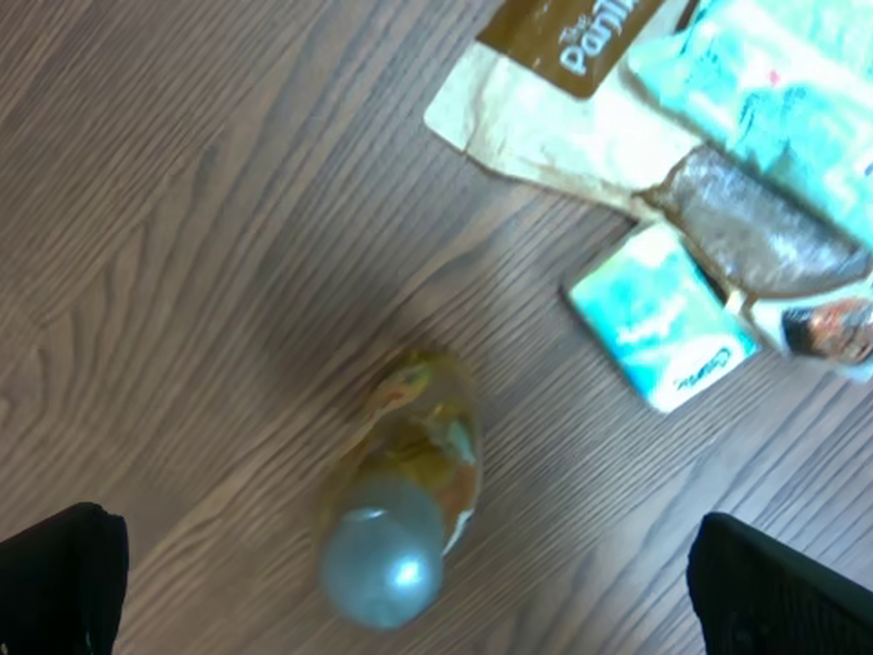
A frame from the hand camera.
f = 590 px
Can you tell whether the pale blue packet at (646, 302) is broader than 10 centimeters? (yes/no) no
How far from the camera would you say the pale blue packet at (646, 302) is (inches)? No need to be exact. Estimated at 10 inches.
